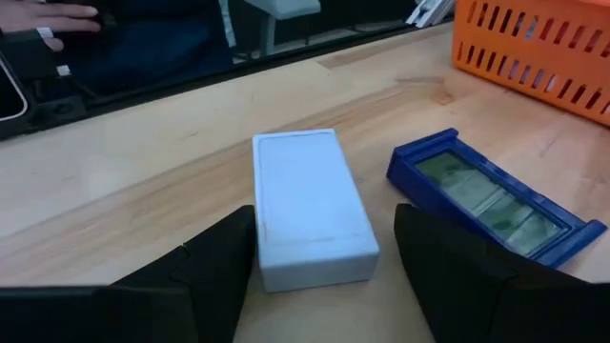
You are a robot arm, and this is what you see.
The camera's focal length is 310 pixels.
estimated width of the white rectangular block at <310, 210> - 3 cm.
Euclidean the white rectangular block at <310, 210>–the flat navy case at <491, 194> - 6 cm.
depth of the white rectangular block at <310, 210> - 10 cm.
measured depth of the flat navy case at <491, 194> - 11 cm.
